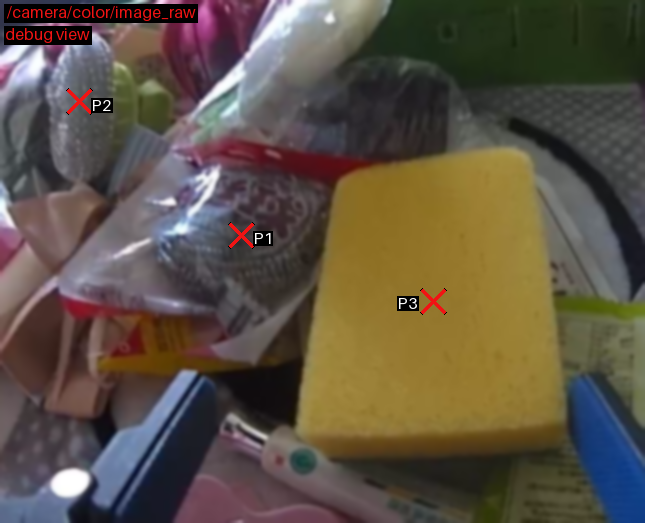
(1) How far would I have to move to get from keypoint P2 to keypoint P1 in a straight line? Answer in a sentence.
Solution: Measured point to point, keypoint P2 and keypoint P1 are 0.116 metres apart.
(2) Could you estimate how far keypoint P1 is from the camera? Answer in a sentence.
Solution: Relative to the camera, keypoint P1 sits at a depth of 0.175 metres.
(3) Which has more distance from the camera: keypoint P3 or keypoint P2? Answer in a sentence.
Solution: Given keypoint P2 and keypoint P3, the farther one from the lens is keypoint P2.
